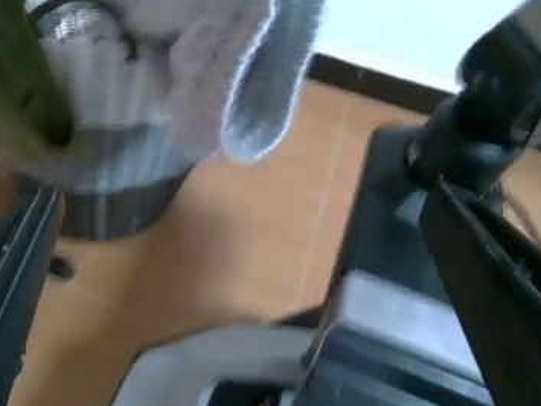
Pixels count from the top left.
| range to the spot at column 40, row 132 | 0.61 m |
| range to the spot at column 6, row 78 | 0.56 m |
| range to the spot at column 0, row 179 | 0.97 m |
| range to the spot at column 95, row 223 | 0.89 m |
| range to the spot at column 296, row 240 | 1.10 m |
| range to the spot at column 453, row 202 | 0.22 m |
